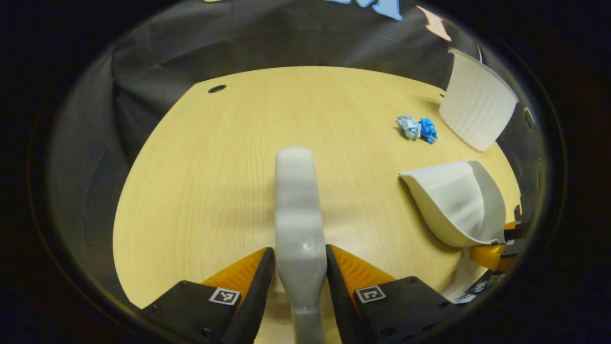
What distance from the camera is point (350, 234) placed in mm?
162

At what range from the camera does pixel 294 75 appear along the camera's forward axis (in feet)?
1.349

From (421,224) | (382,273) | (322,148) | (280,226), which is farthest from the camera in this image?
(322,148)

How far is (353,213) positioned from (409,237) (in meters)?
0.081

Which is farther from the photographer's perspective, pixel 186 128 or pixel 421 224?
pixel 186 128

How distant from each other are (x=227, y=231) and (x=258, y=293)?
0.345 ft

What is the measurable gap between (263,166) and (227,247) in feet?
0.397

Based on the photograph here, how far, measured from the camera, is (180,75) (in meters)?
0.393

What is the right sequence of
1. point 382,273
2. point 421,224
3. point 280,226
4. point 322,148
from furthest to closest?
point 322,148
point 421,224
point 280,226
point 382,273

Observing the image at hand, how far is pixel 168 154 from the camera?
22.1 cm

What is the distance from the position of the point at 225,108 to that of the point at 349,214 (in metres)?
0.327

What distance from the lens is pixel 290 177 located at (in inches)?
5.52

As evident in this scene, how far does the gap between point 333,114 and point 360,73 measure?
353 millimetres

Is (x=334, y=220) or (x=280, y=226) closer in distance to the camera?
(x=280, y=226)

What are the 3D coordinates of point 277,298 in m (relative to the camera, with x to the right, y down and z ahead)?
(-0.024, 0.136, 0.112)

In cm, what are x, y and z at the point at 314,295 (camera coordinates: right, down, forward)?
(0.8, 9.9, 8.7)

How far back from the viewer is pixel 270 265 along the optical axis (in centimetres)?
11.2

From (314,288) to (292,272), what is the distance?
21 mm

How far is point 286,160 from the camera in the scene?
15.0 centimetres

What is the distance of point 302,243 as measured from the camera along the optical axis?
108 mm

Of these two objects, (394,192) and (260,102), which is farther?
(260,102)

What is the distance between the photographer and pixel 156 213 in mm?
156

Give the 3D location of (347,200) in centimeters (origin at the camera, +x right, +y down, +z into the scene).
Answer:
(4.9, 3.7, 18.6)
